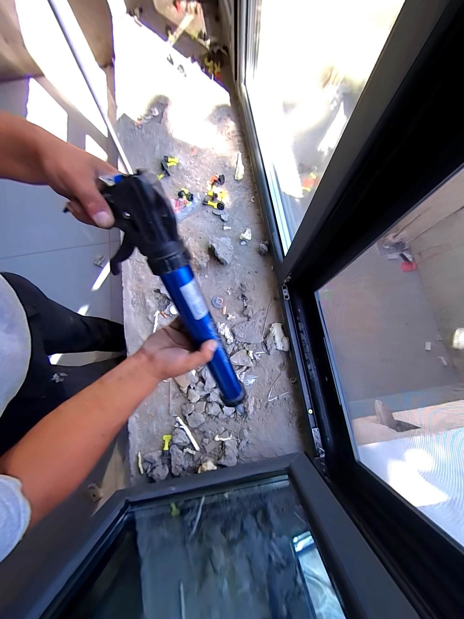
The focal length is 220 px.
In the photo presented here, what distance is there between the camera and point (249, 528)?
24.07 inches

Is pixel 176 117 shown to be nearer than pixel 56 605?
No

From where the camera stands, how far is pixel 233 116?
1015mm

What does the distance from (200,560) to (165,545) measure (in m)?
0.104

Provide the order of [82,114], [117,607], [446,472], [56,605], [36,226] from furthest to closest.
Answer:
[82,114], [36,226], [446,472], [117,607], [56,605]

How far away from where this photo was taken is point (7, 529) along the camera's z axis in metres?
0.243

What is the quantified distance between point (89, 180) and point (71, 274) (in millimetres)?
1379

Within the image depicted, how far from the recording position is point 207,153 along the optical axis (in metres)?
0.962

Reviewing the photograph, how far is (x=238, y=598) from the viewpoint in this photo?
1.966ft

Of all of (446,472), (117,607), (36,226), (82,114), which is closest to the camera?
(117,607)

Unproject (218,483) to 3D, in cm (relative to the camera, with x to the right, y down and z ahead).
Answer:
(-3.5, 44.0, 55.0)

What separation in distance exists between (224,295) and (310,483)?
0.572m

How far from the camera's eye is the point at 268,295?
802 mm

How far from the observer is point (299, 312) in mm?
716

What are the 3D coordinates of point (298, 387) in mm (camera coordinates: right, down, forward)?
(222, 261, 725)

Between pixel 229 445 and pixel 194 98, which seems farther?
pixel 194 98

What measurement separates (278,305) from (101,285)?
118.7cm

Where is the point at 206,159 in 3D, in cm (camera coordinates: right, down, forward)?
(-11.0, -65.6, 95.5)

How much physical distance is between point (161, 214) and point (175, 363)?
230 millimetres

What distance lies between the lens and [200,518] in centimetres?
63.1

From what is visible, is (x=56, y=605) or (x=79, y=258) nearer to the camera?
(x=56, y=605)

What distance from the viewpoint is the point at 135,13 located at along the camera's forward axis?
1.191 meters

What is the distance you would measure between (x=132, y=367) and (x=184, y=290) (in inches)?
6.51
